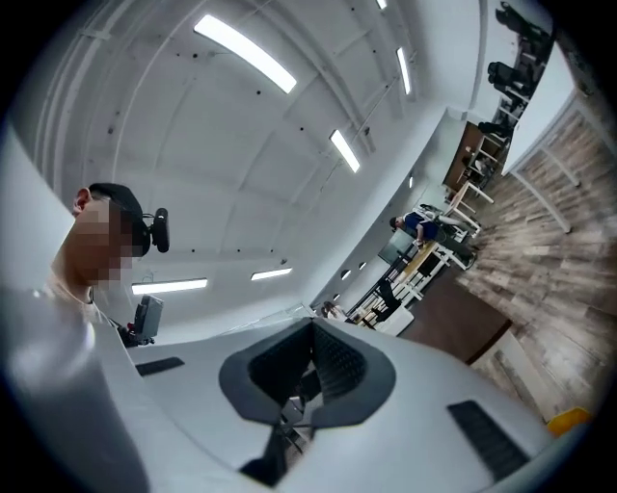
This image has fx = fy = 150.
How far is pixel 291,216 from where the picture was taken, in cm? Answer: Close to 397.4 cm.
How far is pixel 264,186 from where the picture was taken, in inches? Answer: Pixel 264,186 sits about 113.8 in away.
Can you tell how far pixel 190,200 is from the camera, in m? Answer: It's 2.046 m away.
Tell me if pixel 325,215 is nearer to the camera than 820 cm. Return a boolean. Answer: true
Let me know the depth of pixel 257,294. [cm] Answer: 428.8 cm from the camera.
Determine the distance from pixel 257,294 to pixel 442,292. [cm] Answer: My estimate is 451.6 cm.
